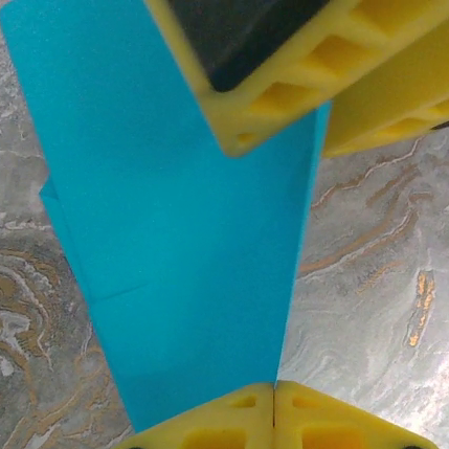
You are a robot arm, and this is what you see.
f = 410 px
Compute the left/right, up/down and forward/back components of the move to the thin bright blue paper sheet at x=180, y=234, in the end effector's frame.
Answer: 2.6 cm left / 2.5 cm up / 3.9 cm forward
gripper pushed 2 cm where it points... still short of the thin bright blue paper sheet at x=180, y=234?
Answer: Yes
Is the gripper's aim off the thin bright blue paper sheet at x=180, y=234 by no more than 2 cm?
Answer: No
